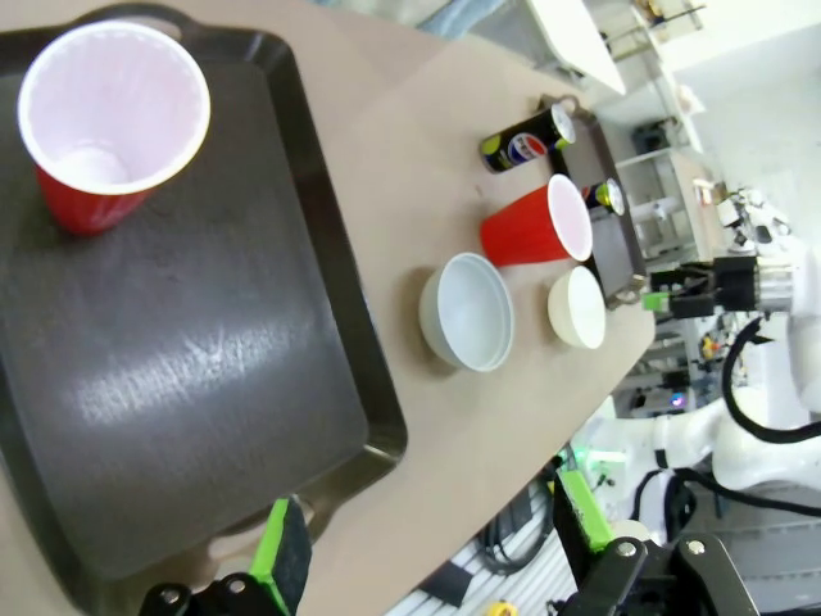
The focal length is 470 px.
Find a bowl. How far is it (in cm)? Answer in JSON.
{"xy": [466, 307], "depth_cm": 47.3}
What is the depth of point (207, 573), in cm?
26.9
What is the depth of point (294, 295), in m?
0.366
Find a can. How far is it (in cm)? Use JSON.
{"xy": [548, 131], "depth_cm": 50.7}
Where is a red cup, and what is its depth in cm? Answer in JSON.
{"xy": [545, 225], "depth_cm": 44.9}
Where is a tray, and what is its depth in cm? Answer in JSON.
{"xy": [195, 371], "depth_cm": 29.6}
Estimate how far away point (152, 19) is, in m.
0.288
